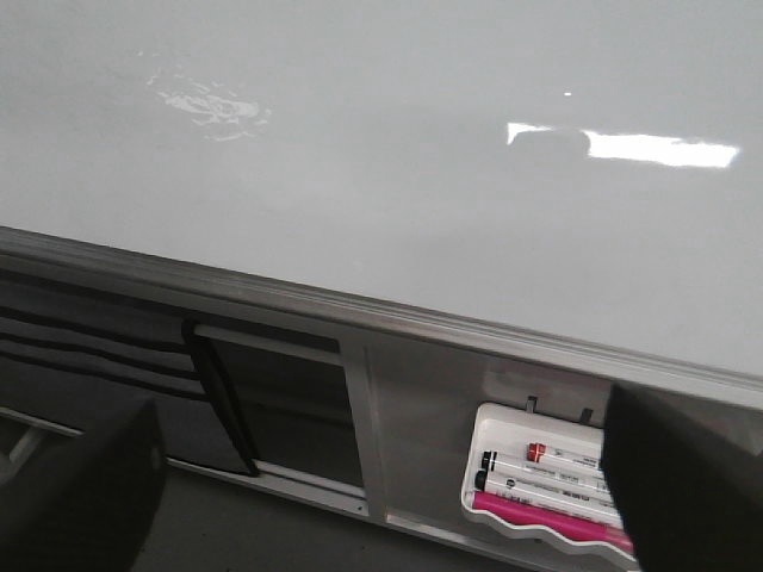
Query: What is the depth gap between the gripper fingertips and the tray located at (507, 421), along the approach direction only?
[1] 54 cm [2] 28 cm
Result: 2
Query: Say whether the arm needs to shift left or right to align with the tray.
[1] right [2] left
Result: 1
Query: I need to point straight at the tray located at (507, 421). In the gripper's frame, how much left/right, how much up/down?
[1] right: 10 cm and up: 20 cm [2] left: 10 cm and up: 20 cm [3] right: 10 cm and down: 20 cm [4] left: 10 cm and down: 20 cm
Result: 3
